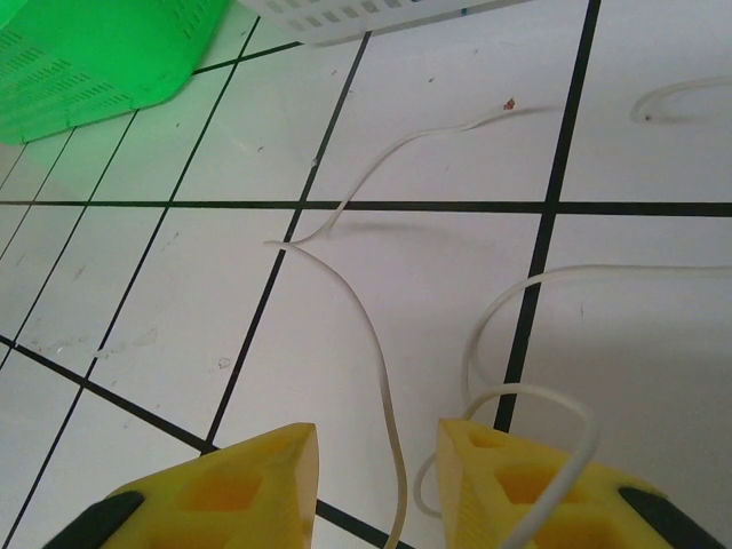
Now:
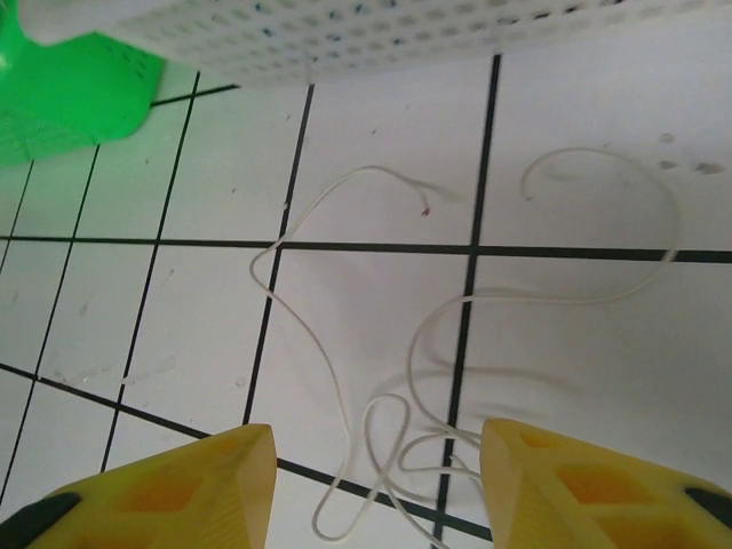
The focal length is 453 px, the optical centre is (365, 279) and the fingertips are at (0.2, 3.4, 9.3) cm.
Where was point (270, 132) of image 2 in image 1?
[312, 87]
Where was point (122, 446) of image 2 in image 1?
[75, 432]
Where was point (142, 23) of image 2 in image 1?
out of view
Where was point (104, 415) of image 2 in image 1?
[67, 392]
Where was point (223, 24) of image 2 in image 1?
out of view
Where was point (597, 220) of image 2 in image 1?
out of view
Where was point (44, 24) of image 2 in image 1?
out of view
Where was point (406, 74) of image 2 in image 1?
[479, 18]
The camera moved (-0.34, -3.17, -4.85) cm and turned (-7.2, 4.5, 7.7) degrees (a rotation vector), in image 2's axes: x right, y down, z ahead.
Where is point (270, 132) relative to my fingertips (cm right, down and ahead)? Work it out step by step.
In image 1: (312, 87)
Lens distortion: small
Without the rotation = (312, 87) rotated by (7.2, -4.5, -7.7) degrees = (239, 25)
Disparity in y = 25 - 132 = -107 px
Pixels from centre = 25 - 279 = -254 px
Depth = (focal length · move down - pixels from centre · move ahead) / disparity = (453 · (-3.17) - (-254) · (-4.85)) / (-107) = (-1436.01 - 1231.9) / (-107) = -2667.91 / (-107) = 24.9 cm
Right of the camera = (x - centre x) · depth / focal length = (270 - 365) · 24.9 / 453 = -5.2 cm
Down from the camera = (y - centre y) · depth / focal length = (132 - 279) · 24.9 / 453 = -8.1 cm
From the fingertips = (right, down, depth) - fingertips = (-5.2, -8.1, 24.9) - (0.2, 3.4, 9.3) = (-5.4, -11.5, 15.6) cm
Is that point where the fingertips would close? no
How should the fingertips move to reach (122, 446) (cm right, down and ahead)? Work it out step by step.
In image 1: (75, 432)
Lens distortion: small
Without the rotation = (75, 432) rotated by (7.2, -4.5, -7.7) degrees = (55, 417)
Disparity in x = 55 - 122 = -67 px
Pixels from centre = 55 - 365 = -310 px
Depth = (focal length · move right - pixels from centre · move ahead) / disparity = (453 · (-0.34) - (-310) · (-4.85)) / (-67) = (-154.02 - 1503.5) / (-67) = -1657.52 / (-67) = 24.7 cm
Right of the camera ≈ -13.4 cm
Down from the camera ≈ 9.2 cm
From the fingertips = (right, down, depth) - fingertips = (-13.4, 9.2, 24.7) - (0.2, 3.4, 9.3) = (-13.6, 5.8, 15.4) cm
Is that point where the fingertips would close? no
